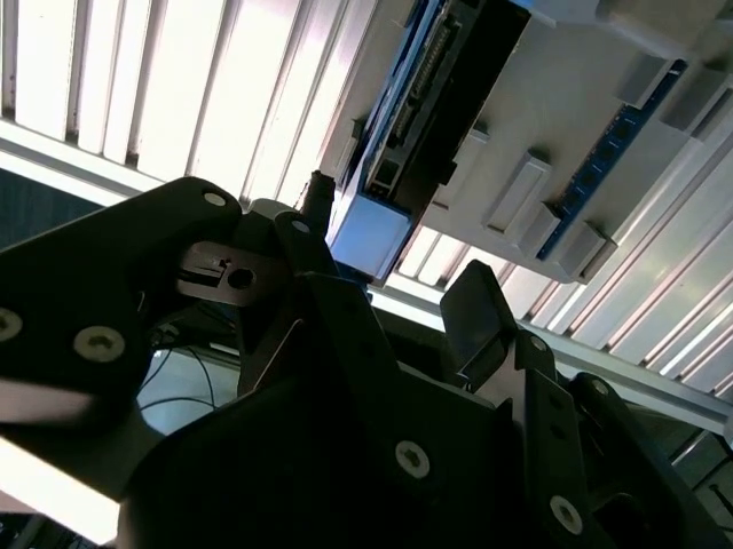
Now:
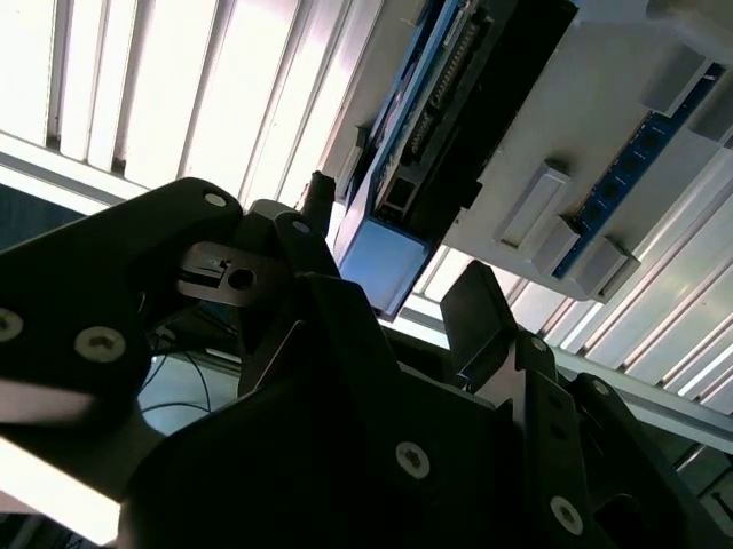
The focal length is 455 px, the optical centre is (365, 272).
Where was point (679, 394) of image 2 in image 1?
[661, 373]
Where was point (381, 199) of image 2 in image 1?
[371, 178]
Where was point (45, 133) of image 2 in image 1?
[64, 128]
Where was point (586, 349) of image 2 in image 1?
[572, 330]
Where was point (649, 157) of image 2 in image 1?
[622, 146]
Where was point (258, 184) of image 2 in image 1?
[260, 178]
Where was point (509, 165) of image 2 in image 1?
[494, 155]
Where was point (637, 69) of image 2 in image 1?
[611, 65]
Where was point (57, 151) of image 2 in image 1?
[76, 145]
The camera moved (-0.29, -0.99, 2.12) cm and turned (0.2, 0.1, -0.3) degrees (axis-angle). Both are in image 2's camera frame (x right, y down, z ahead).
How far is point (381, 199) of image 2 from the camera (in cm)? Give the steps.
Same point in image 1: (371, 178)
Lens distortion: small
With the camera's turn undone = (371, 178) rotated by (-0.2, -0.1, 0.3) degrees = (371, 180)
Shift in y = 180 − 199 = -19 px
Pixels from centre = 180 − 272 = -92 px
Depth = (focal length × move down − pixels from centre × move ahead) / shift = (455 × (-0.99) − (-92) × 2.12) / (-19) = (-450.45 − (-195.04)) / (-19) = -255.41 / (-19) = 13.4 cm
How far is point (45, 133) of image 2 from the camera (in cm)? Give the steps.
Same point in image 1: (64, 128)
Lens distortion: small
With the camera's turn undone = (64, 128) rotated by (-0.2, -0.1, 0.3) degrees = (64, 128)
Shift in x = 64 − 45 = 19 px
Pixels from centre = 64 − 365 = -301 px
Depth = (focal length × move right − pixels from centre × move ahead) / shift = (455 × (-0.29) − (-301) × 2.12) / 19 = (-131.95 − (-638.12)) / 19 = 506.17 / 19 = 26.6 cm
